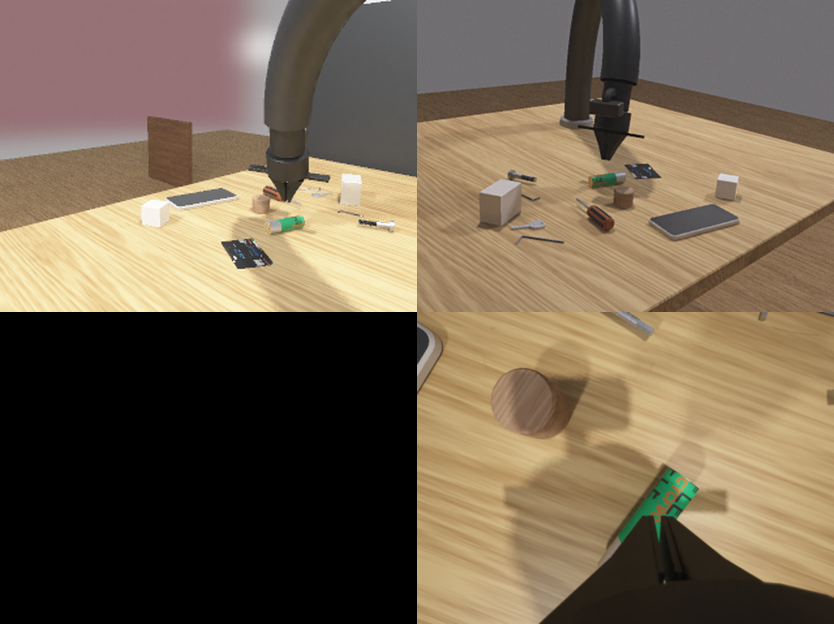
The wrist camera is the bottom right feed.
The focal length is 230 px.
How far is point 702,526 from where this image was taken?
13.9 cm

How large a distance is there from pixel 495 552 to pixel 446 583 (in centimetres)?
3.8

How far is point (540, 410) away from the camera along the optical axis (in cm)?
11.4

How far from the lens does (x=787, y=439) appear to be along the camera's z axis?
13.6 centimetres

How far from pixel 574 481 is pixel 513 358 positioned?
8.6 cm

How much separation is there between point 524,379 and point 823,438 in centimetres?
17.4

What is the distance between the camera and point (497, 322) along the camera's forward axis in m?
0.14

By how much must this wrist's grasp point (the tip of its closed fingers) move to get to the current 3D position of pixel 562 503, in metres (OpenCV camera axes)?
(-0.052, -0.003, 0.053)

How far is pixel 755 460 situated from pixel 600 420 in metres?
0.10

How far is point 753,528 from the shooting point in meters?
0.14

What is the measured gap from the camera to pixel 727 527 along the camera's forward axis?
139 mm

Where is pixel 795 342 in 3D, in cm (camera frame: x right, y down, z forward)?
(10.2, -7.5, 13.5)

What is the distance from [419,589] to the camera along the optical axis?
14.7 centimetres

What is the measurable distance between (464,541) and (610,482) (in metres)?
0.10

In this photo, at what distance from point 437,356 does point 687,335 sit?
156mm

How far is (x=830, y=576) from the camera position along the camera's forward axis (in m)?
0.14

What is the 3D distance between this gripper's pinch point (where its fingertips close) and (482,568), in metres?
0.12

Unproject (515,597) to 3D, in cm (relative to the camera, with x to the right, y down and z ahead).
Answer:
(-7.0, 8.3, 14.4)

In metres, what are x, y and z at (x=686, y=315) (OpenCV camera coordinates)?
(0.037, -0.093, 0.137)

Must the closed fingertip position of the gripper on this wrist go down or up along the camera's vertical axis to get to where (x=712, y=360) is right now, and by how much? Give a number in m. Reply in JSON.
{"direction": "up", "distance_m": 0.091}

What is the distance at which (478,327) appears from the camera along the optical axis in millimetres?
142
